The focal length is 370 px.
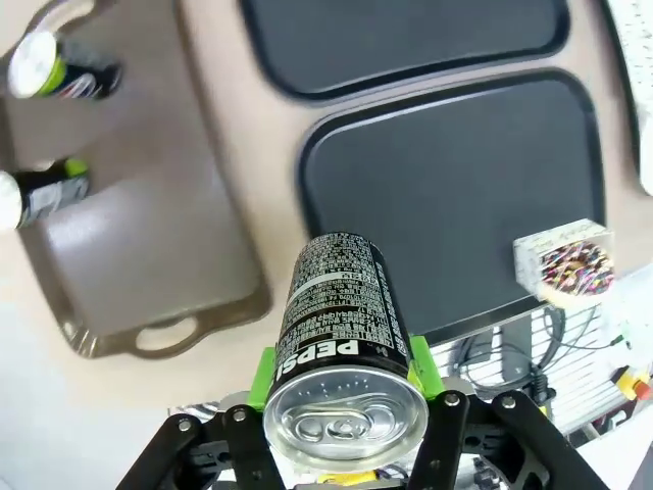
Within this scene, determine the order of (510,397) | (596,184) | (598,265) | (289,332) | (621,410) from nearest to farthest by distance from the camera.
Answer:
(510,397), (289,332), (598,265), (596,184), (621,410)

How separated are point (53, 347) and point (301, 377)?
508 mm

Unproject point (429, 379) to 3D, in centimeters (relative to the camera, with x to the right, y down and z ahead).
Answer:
(3.3, 4.1, 10.9)

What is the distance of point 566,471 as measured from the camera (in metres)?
0.061

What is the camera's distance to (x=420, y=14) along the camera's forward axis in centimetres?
29.4

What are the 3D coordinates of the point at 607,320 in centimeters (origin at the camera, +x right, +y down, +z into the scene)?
(55.5, 13.7, 57.1)

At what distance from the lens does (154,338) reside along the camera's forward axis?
396mm

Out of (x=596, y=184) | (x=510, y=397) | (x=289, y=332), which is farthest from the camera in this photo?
(x=596, y=184)

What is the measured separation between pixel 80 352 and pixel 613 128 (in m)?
0.714

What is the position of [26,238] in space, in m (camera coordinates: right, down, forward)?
(-0.361, -0.014, 0.340)

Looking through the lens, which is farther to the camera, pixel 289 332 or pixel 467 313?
pixel 467 313

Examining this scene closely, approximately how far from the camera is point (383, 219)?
360 millimetres

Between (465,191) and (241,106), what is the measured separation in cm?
23.4

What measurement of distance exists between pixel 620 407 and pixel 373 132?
1.219 meters

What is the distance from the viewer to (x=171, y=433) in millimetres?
91

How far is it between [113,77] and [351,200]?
268mm

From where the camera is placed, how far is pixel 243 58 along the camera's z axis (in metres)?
0.309

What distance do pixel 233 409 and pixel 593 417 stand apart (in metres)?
0.985

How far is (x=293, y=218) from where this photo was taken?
35.9cm

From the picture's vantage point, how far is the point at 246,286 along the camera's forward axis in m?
0.380

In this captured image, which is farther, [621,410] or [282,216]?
[621,410]

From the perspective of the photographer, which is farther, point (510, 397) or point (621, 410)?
point (621, 410)

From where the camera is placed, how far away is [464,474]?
0.713 m
